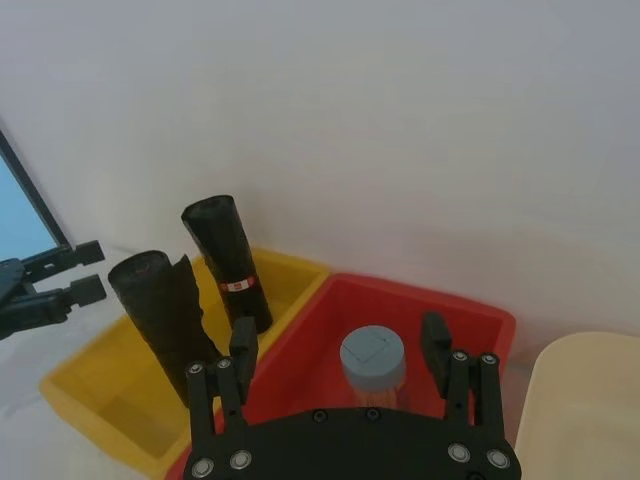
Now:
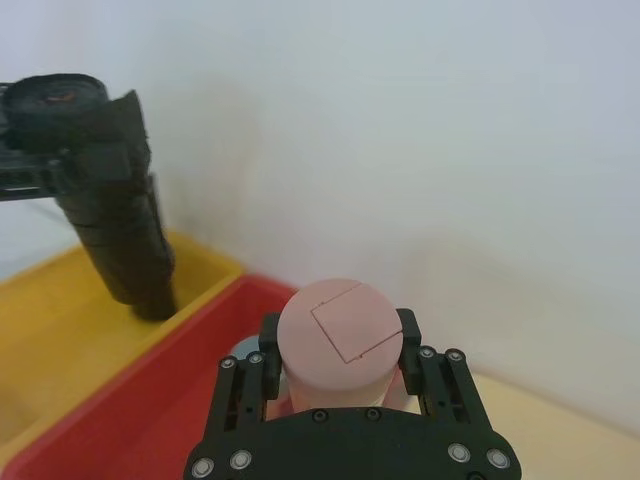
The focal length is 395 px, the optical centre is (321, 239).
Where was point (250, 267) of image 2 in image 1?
[336, 266]
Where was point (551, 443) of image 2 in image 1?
out of view
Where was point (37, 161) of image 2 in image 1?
moved
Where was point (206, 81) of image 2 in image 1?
[264, 95]
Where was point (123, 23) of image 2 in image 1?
[179, 62]
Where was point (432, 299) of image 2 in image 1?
[536, 259]
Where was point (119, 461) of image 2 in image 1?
hidden
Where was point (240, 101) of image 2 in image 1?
[300, 105]
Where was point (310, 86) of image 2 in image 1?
[368, 72]
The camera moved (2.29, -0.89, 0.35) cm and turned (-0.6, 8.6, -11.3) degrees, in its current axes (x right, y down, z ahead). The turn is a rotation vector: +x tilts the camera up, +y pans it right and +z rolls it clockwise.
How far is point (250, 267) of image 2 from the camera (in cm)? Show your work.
Same point in image 1: (336, 266)
Lens distortion: small
Corrected for the turn = (336, 266) rotated by (0.6, -8.6, 11.3) degrees = (272, 259)
Shift in x = 272 − 250 = 22 px
Pixels from centre = 272 − 321 = -49 px
Depth = (focal length × move right − pixels from centre × move ahead) ÷ shift = (395 × 2.29 − (-49) × 0.35) ÷ 22 = (904.55 − (-17.15)) ÷ 22 = 921.7 ÷ 22 = 41.9 cm
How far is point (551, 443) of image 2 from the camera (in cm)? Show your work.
Same point in image 1: out of view, so can't triangulate
Depth by eye ≈ 28.0 cm
